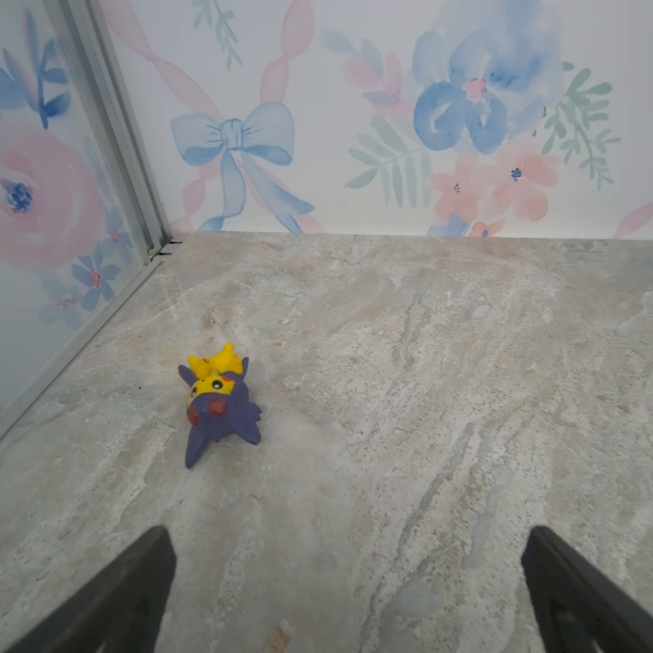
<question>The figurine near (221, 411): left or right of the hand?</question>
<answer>Left, I think.</answer>
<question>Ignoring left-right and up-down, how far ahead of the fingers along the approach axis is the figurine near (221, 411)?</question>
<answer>Around 10.1 centimetres forward.</answer>
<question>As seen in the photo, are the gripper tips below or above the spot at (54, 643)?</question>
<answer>In the photo, the gripper tips are above the spot at (54, 643).</answer>
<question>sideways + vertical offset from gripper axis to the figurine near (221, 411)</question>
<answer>You'd move 7.4 centimetres left and 4.1 centimetres down.</answer>
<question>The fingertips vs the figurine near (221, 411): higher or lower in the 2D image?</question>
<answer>The fingertips are lower in the 2D image.</answer>
